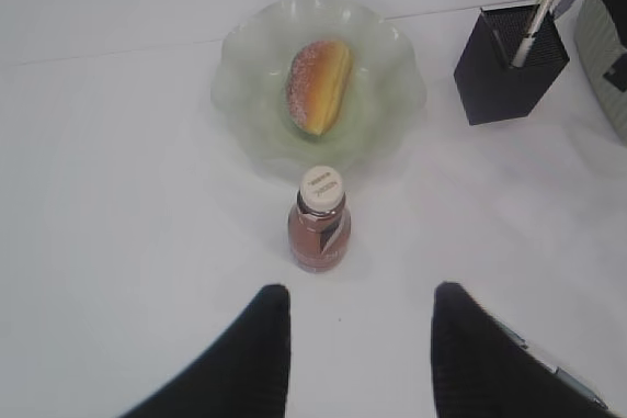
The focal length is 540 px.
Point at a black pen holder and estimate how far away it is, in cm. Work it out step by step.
Location: (498, 91)
Edges: (455, 71), (566, 53)
Span in the image = sqrt((566 - 455)^2 + (71 - 53)^2) = 112 px
Physical span: about 12.3 cm
Distance = focal length * physical span / span in the image = 540 * 12.3 / 112 = 59.3 cm
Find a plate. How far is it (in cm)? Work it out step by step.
Location: (386, 91)
Edges: (227, 120), (412, 47)
Span in the image = sqrt((412 - 227)^2 + (120 - 47)^2) = 199 px
Physical span: about 21.3 cm
Distance = focal length * physical span / span in the image = 540 * 21.3 / 199 = 57.8 cm
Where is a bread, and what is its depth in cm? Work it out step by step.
Location: (320, 71)
Edges: (304, 130), (328, 40)
Span in the image = sqrt((328 - 304)^2 + (130 - 40)^2) = 93 px
Physical span: about 10.3 cm
Distance = focal length * physical span / span in the image = 540 * 10.3 / 93 = 59.8 cm
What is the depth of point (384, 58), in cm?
60.4
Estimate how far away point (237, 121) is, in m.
0.546
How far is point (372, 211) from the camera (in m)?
0.562
